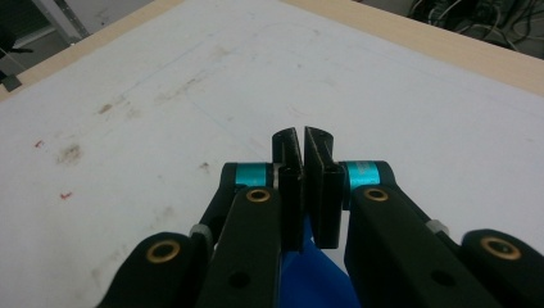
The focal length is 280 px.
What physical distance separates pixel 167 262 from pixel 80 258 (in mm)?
224

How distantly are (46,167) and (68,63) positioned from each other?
20.8 cm

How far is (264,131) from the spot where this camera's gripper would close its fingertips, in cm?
15.9

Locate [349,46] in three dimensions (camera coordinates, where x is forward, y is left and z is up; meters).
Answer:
(0.322, -0.090, 0.124)

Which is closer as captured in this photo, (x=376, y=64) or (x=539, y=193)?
(x=539, y=193)

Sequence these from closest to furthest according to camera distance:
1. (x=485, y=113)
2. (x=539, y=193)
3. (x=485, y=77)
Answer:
1. (x=539, y=193)
2. (x=485, y=113)
3. (x=485, y=77)

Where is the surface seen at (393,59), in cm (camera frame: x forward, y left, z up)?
(29.7, -13.0, 10.1)

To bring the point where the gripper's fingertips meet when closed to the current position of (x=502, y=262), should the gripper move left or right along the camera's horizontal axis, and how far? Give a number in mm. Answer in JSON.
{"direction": "right", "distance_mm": 36}

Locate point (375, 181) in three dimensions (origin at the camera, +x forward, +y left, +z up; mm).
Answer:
(86, -32, -9)

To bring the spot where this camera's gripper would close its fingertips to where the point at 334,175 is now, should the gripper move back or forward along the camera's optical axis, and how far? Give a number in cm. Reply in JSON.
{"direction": "back", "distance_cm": 2.9}

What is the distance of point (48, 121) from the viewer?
334mm

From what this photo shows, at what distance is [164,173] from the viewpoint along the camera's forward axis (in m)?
0.259

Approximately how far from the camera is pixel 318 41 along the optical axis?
1.106ft

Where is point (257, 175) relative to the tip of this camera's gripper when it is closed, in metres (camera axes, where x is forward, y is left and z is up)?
(-0.021, 0.013, 0.000)

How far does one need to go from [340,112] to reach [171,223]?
182 mm

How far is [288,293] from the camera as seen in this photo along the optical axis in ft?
0.592

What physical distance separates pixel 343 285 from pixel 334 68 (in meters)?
0.219

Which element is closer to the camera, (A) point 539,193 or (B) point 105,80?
(A) point 539,193

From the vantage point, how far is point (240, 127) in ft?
0.908

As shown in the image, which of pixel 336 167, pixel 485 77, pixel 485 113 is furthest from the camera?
pixel 485 77

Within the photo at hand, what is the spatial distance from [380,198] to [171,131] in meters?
0.255

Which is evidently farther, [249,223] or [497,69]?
[497,69]

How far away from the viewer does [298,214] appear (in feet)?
0.282

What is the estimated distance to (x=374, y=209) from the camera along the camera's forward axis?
68 millimetres

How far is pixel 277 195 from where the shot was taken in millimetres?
73

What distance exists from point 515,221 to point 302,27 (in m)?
0.299

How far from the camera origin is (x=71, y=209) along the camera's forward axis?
0.252m
